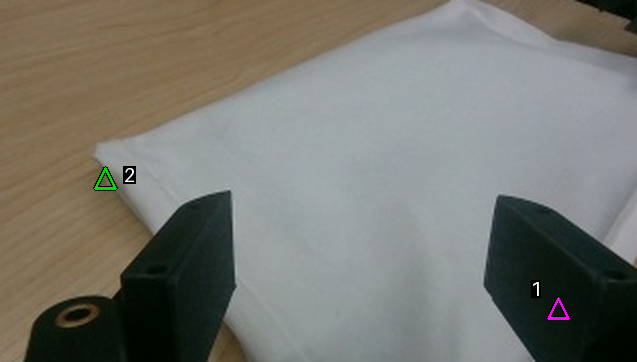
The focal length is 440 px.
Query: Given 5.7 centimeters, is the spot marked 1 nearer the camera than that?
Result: no
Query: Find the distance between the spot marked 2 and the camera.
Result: ~18.5 centimeters
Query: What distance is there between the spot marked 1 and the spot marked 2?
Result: ~17.3 centimeters
